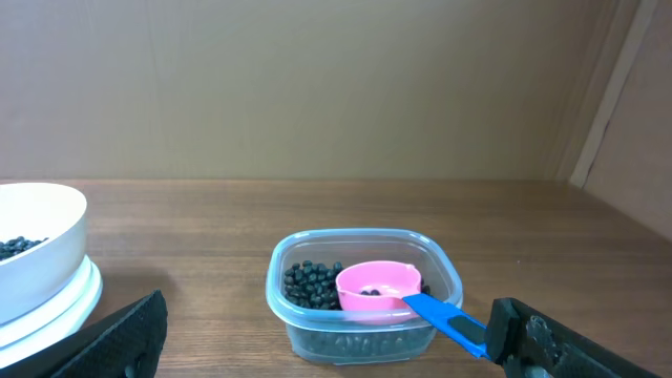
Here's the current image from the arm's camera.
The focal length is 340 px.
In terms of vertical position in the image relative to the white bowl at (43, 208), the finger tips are further down.
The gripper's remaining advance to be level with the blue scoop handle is 9 centimeters.
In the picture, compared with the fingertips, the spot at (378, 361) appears lower.
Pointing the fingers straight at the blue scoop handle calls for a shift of 8 centimeters to the right and 10 centimeters down.
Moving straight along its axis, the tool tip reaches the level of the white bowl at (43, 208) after 24 centimeters.
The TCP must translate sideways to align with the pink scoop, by 6 centimeters to the right.
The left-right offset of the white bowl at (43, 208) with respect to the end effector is 30 centimeters to the left.
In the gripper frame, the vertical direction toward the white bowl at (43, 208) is down.
